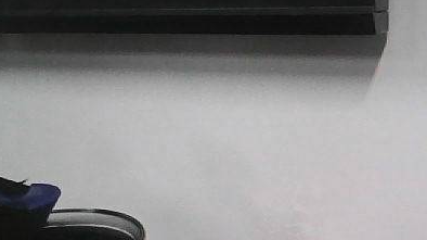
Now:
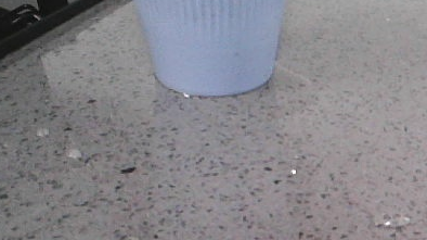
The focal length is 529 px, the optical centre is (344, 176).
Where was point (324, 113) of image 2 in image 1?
out of view
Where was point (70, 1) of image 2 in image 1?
out of view
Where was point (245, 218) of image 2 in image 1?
out of view
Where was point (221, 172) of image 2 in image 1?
out of view
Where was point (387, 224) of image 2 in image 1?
out of view
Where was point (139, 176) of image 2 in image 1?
out of view
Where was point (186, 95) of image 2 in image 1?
out of view
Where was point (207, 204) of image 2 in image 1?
out of view
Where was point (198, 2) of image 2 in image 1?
out of view
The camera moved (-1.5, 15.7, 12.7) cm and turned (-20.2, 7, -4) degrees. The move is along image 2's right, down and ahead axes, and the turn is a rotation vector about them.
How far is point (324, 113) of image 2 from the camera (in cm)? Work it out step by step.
In image 1: out of view, so can't triangulate
Estimated depth ≈ 24.1 cm
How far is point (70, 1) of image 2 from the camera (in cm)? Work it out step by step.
In image 1: out of view, so can't triangulate
Estimated depth ≈ 30.0 cm
